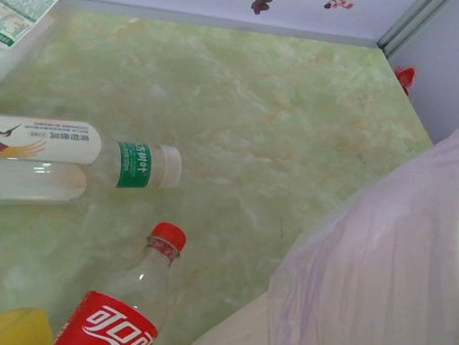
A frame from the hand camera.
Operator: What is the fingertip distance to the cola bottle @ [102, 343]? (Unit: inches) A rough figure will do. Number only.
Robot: 8
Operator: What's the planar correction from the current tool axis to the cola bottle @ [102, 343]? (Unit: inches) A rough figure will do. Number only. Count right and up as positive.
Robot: [-4, -6]
